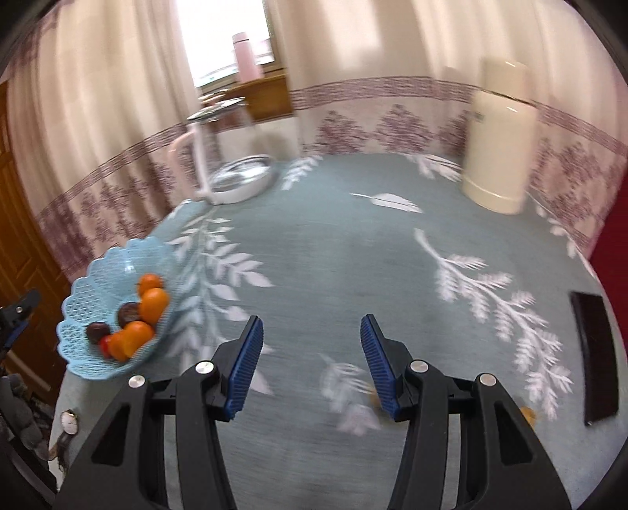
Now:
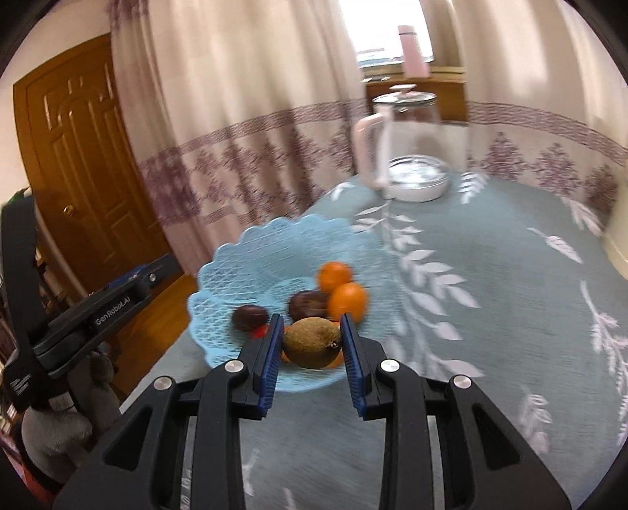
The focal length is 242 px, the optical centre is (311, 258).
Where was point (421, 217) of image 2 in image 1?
[237, 215]
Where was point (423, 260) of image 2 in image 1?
[226, 254]
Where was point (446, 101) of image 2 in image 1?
[277, 97]
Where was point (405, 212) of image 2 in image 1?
[225, 214]
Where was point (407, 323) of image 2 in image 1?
[204, 314]
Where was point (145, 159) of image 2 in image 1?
[40, 211]
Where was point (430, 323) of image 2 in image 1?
[223, 309]
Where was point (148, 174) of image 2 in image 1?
[45, 226]
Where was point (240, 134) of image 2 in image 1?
[108, 172]
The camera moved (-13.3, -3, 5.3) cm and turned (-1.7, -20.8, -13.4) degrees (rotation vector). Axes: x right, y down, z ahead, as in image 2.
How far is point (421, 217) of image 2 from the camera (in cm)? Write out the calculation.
Match in image 1: (237, 215)
Lens distortion: too large to triangulate
Depth by eye: about 35.6 cm
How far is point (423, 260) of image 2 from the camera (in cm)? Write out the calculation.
Match in image 1: (226, 254)
Lens distortion: too large to triangulate
Depth by eye: about 28.7 cm
